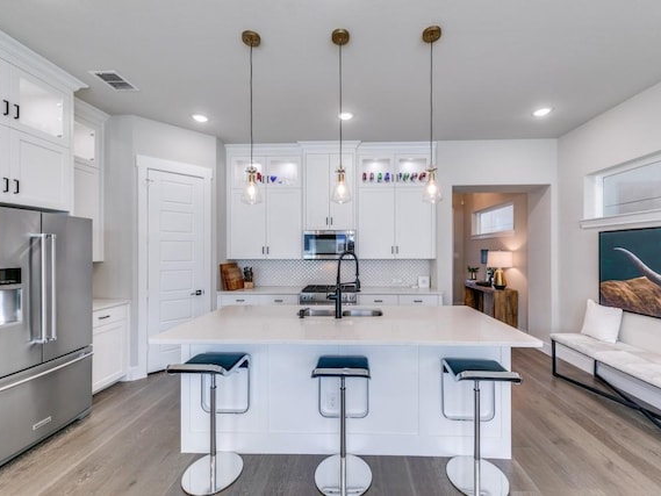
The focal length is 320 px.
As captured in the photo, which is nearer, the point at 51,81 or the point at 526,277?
the point at 51,81

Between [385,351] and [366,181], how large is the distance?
2.77 meters

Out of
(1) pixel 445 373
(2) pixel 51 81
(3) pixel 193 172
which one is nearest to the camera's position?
(1) pixel 445 373

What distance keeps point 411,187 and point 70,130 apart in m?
3.74

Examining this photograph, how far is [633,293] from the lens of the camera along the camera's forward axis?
9.82 feet

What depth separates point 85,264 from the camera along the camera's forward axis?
110 inches

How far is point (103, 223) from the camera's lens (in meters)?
3.67

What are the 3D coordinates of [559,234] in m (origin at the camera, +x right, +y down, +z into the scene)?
(3.08, -0.19, 4.12)

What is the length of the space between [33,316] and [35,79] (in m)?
1.84

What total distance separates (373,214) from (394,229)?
0.36 meters

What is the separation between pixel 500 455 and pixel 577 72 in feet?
10.2

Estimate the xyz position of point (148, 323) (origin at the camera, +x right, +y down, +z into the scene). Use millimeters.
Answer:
(-2048, 851, 3679)

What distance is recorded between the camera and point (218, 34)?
226 cm

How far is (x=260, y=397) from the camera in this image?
228cm

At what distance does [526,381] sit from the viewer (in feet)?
11.0

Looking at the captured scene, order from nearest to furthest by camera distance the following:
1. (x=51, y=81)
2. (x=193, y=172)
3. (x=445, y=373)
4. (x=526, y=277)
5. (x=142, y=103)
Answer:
1. (x=445, y=373)
2. (x=51, y=81)
3. (x=142, y=103)
4. (x=193, y=172)
5. (x=526, y=277)

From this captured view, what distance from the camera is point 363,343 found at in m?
1.76

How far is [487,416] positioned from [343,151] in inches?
139

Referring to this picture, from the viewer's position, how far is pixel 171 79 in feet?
9.40

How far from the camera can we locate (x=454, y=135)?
13.5 ft

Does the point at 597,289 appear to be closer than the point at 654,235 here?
No

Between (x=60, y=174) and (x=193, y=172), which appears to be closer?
(x=60, y=174)

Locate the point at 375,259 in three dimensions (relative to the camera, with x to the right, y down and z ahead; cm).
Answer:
(67, 17, 459)
